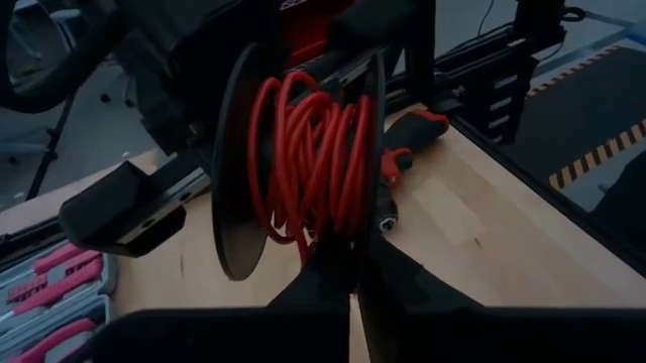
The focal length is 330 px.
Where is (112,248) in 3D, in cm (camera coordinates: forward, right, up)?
(14.2, -9.3, -2.8)

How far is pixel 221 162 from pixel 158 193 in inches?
3.18

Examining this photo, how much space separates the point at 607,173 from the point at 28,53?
5.43 meters

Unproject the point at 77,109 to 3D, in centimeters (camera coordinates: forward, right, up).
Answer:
(283.4, -217.2, 65.7)

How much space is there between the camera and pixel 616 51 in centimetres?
177.3

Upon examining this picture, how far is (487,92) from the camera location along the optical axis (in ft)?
1.82

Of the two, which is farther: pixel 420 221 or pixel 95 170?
pixel 95 170

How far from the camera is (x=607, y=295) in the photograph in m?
0.28

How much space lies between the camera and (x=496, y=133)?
0.63 m

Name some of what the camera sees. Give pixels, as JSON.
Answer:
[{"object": "red cord", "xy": [307, 160]}]

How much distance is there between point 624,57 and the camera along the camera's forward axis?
1.72 m

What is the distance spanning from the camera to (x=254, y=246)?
0.369ft

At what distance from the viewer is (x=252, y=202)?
0.11m

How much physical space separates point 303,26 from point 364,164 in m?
1.85

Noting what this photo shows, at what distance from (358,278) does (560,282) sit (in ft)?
0.99

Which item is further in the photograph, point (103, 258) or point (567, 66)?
point (567, 66)

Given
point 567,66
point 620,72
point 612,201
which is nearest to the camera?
point 612,201

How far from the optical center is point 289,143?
99mm
